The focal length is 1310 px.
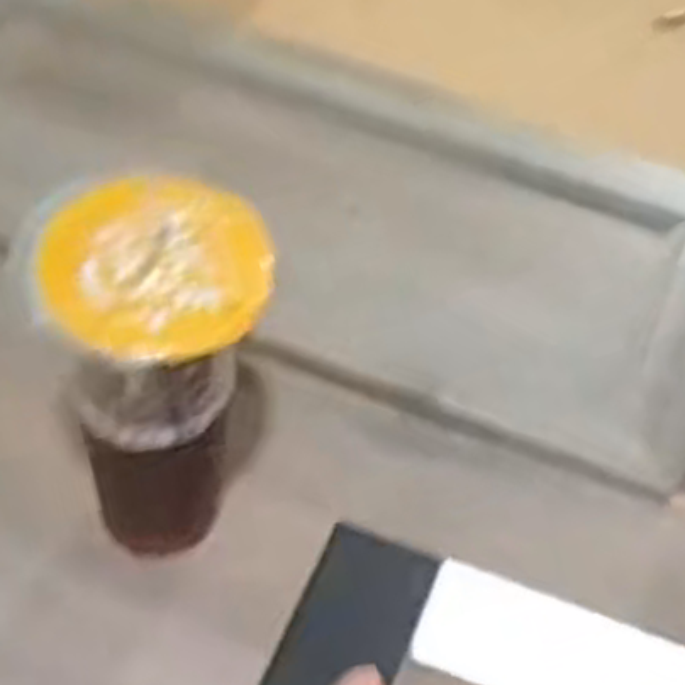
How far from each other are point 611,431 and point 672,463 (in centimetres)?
3.4

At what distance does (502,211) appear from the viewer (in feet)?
2.531

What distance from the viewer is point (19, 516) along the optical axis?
2.065 feet

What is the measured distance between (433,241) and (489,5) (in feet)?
0.893

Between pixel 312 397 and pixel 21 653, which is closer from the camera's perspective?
pixel 21 653

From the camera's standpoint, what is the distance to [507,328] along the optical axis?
2.325 ft

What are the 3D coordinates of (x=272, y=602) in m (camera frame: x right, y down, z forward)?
(-0.033, 0.121, 0.612)

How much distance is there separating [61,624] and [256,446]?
0.417 ft

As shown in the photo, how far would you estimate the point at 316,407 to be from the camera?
66.8 centimetres

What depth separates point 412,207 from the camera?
764mm

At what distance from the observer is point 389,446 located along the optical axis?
0.658 m

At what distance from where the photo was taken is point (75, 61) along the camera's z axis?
0.798 meters

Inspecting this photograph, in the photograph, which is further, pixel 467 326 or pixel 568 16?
pixel 568 16

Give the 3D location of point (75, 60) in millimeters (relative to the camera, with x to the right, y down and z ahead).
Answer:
(-163, -172, 799)

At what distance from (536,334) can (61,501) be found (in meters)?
0.263

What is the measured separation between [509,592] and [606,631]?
4.6 cm

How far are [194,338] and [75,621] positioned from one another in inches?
7.38

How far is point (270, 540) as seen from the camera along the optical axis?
0.630m

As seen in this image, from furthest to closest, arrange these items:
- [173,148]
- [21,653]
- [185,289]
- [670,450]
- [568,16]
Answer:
[568,16], [173,148], [670,450], [21,653], [185,289]

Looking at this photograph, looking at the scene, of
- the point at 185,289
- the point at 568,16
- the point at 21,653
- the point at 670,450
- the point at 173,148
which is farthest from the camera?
the point at 568,16

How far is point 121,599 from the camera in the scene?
61.0 cm

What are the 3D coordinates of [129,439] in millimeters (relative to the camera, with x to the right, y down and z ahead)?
(-86, 40, 534)

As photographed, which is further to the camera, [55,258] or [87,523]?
[87,523]
